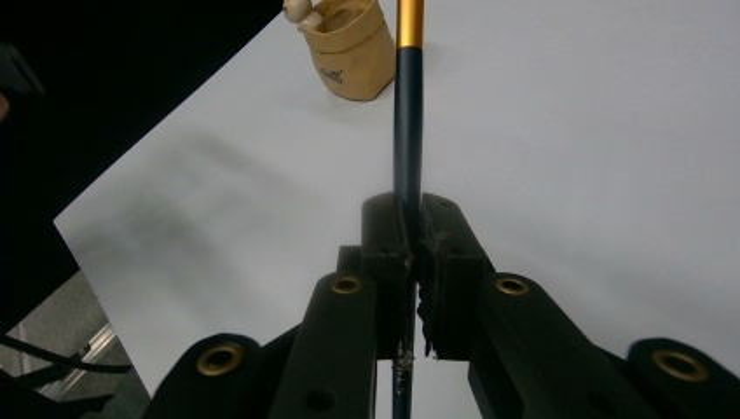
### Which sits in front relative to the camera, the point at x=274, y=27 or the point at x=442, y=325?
point at x=442, y=325

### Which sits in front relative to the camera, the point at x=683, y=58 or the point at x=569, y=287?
point at x=569, y=287

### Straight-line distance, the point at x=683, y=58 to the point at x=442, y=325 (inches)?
11.8

